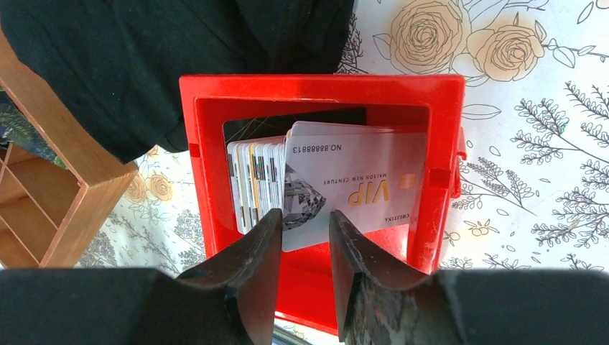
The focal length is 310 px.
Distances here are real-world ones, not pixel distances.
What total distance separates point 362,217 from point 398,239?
0.189ft

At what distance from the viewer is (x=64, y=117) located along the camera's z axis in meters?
0.269

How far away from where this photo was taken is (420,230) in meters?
0.126

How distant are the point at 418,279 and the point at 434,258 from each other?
2.56 inches

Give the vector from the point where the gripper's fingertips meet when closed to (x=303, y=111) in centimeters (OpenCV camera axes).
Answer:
(-0.2, -5.4, 2.5)

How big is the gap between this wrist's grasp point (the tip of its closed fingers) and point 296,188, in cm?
2.0

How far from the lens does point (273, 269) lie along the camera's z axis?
10.6 centimetres

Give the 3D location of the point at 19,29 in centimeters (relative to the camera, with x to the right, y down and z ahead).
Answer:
(-19.3, -9.8, 20.7)

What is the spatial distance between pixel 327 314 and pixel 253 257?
149 millimetres

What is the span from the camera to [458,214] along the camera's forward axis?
0.618ft

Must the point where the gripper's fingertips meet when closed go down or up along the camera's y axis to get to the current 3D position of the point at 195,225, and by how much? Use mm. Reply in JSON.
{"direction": "down", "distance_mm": 27}

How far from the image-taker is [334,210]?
0.142m

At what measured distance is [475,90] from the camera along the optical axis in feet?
0.536

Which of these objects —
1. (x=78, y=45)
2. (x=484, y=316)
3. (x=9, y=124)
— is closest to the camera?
(x=484, y=316)

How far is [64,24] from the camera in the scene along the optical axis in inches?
7.99

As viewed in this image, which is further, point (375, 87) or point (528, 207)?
point (528, 207)

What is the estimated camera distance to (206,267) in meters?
0.078

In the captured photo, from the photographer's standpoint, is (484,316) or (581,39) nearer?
(484,316)

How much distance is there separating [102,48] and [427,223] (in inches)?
8.99

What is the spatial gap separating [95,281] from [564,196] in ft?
0.674

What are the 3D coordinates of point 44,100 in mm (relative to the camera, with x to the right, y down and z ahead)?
(-227, -65, 265)

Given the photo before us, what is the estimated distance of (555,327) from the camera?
0.030 meters

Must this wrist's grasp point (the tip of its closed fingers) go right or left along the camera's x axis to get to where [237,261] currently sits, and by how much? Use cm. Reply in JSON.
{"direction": "left", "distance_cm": 1.8}

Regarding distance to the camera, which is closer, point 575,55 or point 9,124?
point 575,55

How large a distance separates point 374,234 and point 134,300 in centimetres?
18.5

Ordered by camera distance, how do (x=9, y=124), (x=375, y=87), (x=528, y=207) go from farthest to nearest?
(x=9, y=124) > (x=528, y=207) > (x=375, y=87)

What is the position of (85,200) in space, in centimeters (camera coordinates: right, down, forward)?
(-19.3, 2.2, 26.8)
